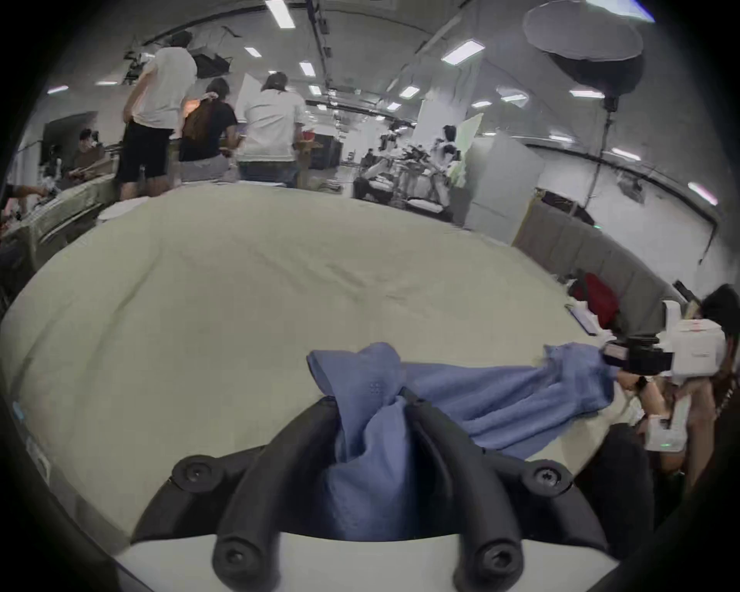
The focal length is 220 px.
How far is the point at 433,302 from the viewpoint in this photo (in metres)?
0.39

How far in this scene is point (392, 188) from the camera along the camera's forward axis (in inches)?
138.54

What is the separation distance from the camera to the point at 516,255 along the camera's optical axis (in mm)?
1050

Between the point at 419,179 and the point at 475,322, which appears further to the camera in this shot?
the point at 419,179

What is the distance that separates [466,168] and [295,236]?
3.77 meters

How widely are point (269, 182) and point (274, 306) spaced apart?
123.5cm

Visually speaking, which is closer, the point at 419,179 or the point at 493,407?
the point at 493,407

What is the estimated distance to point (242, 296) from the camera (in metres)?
0.27

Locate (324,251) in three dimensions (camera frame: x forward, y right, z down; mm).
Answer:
(449, -97, -96)

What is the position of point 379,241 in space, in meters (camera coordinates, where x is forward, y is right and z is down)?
(0.589, 0.024, -0.153)

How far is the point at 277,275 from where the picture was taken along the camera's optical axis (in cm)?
33.4

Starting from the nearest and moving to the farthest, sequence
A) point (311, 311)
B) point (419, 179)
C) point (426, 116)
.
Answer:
point (311, 311)
point (419, 179)
point (426, 116)

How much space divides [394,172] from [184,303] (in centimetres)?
406.8

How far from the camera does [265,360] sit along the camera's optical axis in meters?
0.21

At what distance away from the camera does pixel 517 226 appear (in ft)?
9.65

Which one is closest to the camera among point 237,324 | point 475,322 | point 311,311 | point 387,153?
point 237,324

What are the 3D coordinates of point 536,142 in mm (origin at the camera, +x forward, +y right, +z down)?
(5112, 6014, -5618)

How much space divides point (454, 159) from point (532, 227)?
2.03 m

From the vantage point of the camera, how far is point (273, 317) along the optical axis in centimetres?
25.8

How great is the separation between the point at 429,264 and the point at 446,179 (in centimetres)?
283.9

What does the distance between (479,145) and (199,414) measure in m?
4.13

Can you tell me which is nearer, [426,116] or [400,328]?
[400,328]

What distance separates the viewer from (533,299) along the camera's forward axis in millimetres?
582
